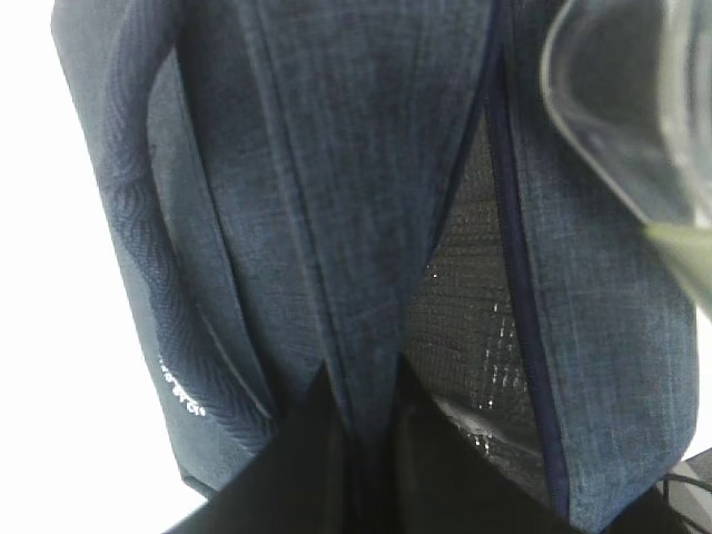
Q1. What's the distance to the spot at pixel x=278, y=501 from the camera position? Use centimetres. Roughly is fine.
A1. It's about 7 cm away.

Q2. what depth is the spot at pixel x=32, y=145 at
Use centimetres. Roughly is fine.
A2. I'd say 24 cm.

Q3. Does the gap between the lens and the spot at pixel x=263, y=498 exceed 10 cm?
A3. Nope.

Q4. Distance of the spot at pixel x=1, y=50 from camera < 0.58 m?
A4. Yep.

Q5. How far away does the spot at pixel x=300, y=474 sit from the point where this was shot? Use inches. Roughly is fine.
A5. About 3 in.

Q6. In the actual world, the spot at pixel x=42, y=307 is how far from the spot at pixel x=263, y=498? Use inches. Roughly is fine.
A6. approx 9 in

